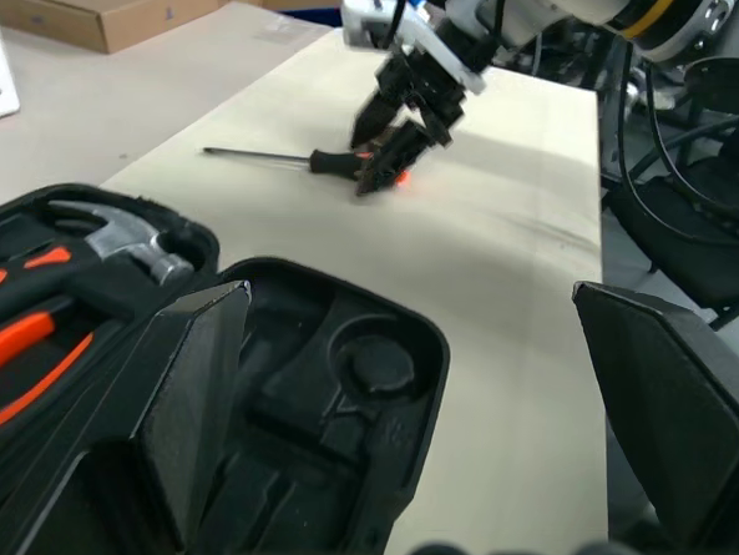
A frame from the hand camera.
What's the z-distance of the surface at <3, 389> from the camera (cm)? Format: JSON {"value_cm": 21.6}
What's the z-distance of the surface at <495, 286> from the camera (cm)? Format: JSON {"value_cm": 34.4}
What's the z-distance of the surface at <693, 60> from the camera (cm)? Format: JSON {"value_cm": 30.9}
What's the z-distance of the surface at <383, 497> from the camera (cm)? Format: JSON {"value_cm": 20.6}
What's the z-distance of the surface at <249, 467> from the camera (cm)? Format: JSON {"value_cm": 20.7}
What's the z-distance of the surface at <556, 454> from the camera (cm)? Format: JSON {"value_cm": 25.4}
